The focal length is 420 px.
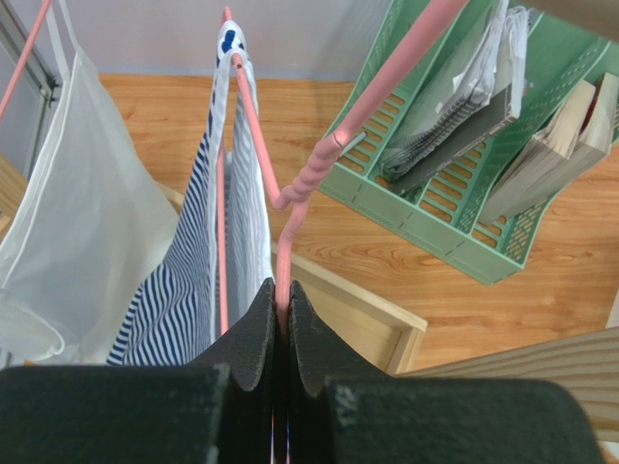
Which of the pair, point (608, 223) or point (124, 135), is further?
point (608, 223)

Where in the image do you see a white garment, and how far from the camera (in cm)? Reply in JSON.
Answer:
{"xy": [81, 223], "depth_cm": 37.2}

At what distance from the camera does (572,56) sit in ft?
1.846

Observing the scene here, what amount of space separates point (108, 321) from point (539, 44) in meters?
0.672

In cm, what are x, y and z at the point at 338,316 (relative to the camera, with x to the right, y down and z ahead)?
(3.9, 11.9, 59.2)

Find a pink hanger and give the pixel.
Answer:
[294, 194]

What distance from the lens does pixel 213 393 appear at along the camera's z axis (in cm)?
3.3

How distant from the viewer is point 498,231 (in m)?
0.686

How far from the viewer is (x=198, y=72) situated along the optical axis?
0.727m

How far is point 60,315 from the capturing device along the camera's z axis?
357 millimetres

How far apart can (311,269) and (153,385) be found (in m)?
0.533

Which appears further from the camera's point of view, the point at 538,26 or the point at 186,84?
the point at 186,84

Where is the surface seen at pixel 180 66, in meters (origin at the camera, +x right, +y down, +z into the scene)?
(-0.223, -0.287, 0.713)

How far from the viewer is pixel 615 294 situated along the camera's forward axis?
674 millimetres

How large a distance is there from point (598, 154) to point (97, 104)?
559 millimetres

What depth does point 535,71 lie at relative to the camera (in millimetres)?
609

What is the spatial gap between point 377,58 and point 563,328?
1.634 feet

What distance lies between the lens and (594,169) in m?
0.766
